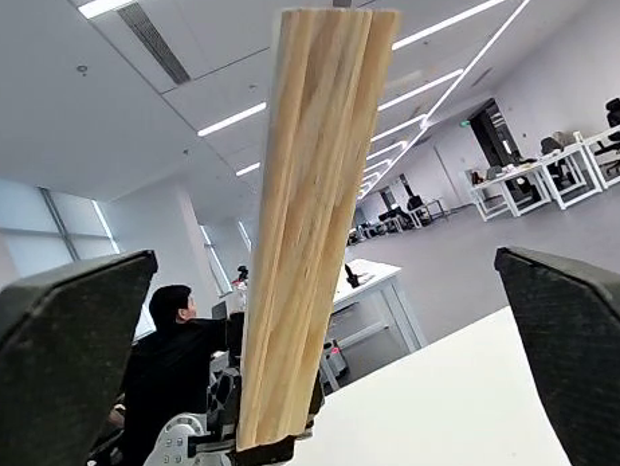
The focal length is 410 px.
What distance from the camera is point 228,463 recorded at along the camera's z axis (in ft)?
0.992

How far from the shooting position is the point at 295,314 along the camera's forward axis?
7.81 inches

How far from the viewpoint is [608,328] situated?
0.060 meters

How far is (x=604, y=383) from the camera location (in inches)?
2.41

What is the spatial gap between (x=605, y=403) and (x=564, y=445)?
0.65 inches

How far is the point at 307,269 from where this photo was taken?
0.617 feet

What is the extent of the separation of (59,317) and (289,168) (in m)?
0.113

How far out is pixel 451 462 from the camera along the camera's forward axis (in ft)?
1.543

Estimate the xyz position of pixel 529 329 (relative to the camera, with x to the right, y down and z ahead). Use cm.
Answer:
(4.5, 2.0, 8.3)

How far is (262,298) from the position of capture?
191mm

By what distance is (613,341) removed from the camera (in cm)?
5.9

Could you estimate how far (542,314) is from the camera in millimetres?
77

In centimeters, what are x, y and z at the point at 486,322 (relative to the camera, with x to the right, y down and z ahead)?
(35.3, 18.0, 80.7)

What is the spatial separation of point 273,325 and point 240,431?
0.252 feet

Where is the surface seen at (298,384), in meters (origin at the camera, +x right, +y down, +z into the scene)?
(-0.006, 0.083, 0.222)
